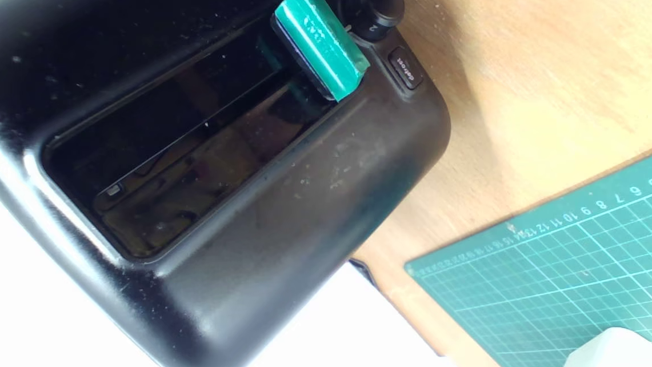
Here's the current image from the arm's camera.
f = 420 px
From where the camera stands, is the surface at 224,317 or the surface at 500,26 closer?
Answer: the surface at 224,317
Please give distance of the surface at 387,92 from the surface at 500,26. (in centimeters)
Answer: about 7.6 centimeters
Looking at this photo, what's the depth of the surface at 228,204 (centimeters)?
Answer: about 18.8 centimeters
